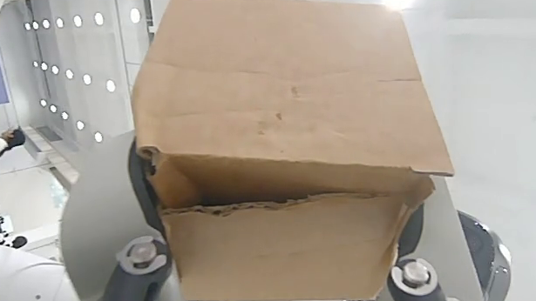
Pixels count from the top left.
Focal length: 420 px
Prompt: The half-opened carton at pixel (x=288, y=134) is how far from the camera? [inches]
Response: 4.0 inches

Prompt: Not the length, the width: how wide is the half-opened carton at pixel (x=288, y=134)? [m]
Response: 0.075 meters

